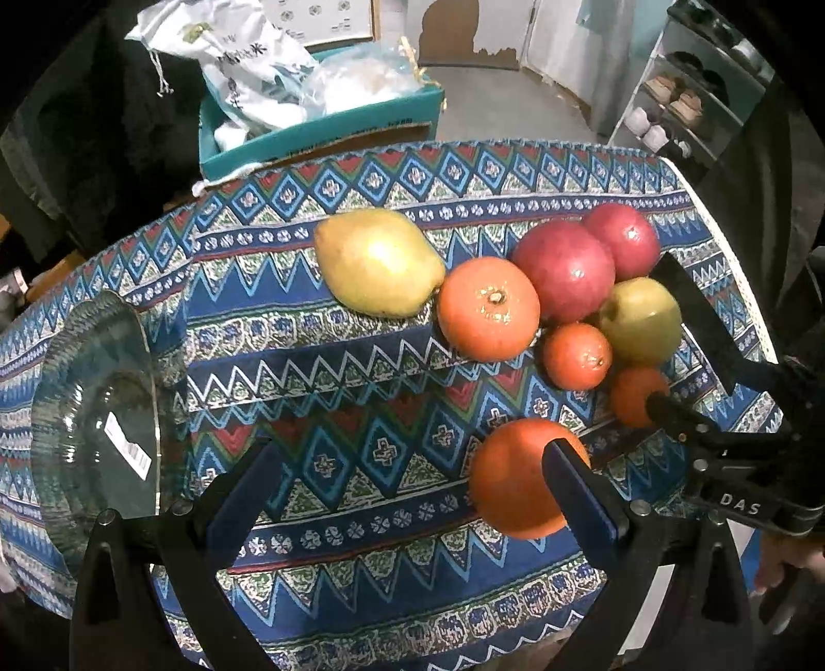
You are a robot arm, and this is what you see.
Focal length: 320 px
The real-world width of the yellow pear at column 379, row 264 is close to 6 centimeters.
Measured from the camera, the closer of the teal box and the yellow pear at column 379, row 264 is the yellow pear.
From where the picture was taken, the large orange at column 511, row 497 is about 13 centimeters away.
